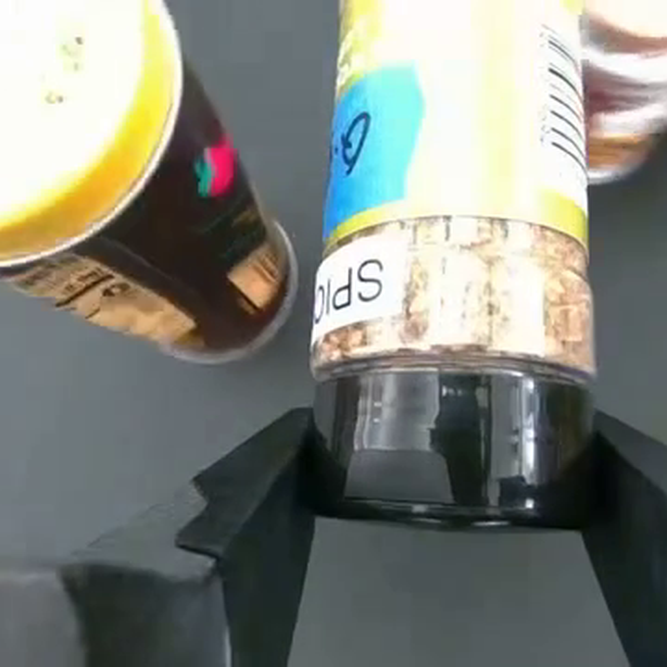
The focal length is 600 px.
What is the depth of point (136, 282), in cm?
10.8
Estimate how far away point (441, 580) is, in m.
0.17
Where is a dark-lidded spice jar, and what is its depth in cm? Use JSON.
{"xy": [458, 221], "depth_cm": 8.6}
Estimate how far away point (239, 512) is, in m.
0.07
